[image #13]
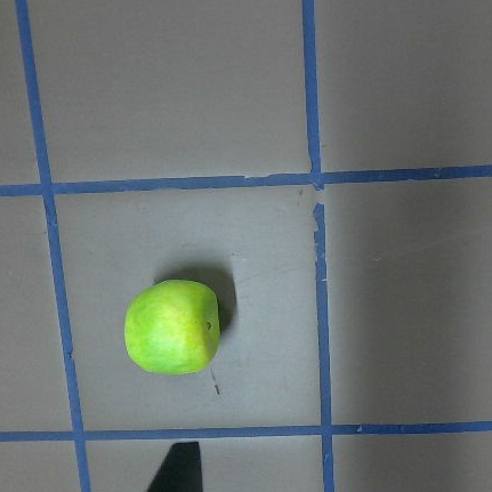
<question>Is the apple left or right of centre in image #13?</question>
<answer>Left.</answer>
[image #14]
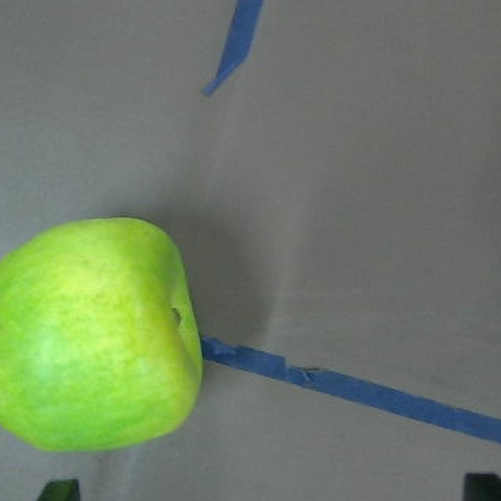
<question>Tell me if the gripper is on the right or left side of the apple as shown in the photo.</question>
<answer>Right.</answer>
